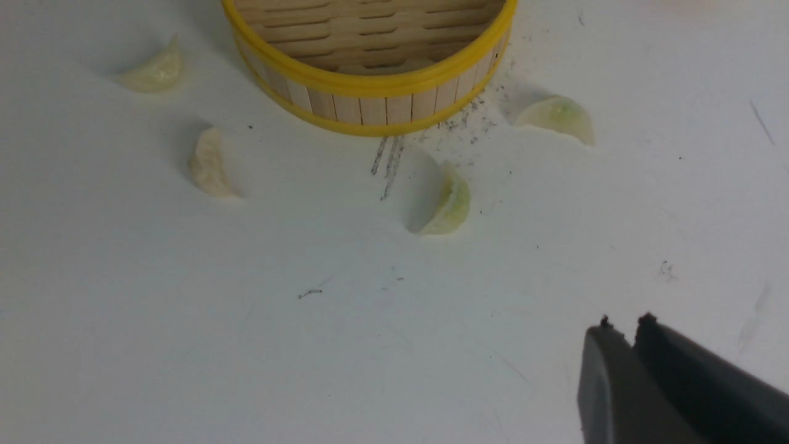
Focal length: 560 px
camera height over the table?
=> About 38.2 cm.
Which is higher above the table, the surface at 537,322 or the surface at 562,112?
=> The surface at 562,112.
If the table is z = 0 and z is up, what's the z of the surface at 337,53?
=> About 3.1 cm.
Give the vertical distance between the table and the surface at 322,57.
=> About 3.1 cm.
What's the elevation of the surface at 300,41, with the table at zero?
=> About 3.1 cm.
